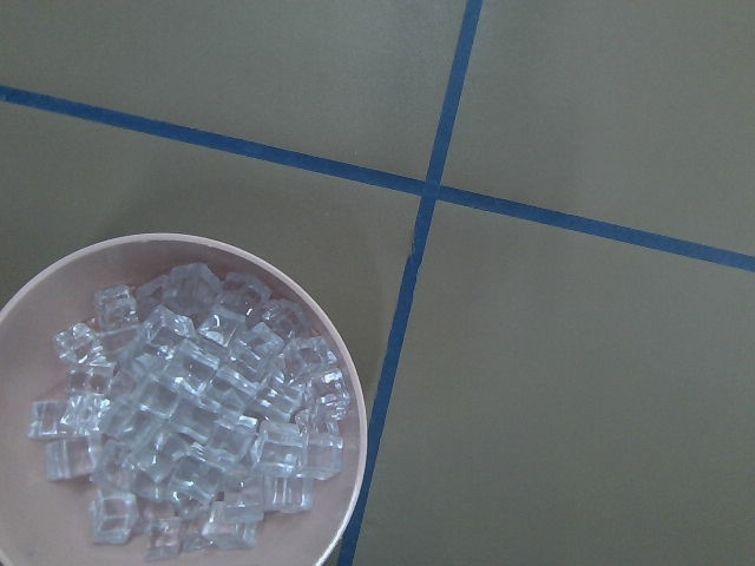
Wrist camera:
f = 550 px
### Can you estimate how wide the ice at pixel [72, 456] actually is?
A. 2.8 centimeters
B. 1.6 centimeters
A. 2.8 centimeters

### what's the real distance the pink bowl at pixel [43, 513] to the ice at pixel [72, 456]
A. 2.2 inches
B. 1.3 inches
B. 1.3 inches

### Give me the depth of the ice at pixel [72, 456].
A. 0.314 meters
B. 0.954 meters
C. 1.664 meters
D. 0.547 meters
A. 0.314 meters

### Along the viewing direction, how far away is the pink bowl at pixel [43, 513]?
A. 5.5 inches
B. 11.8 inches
B. 11.8 inches

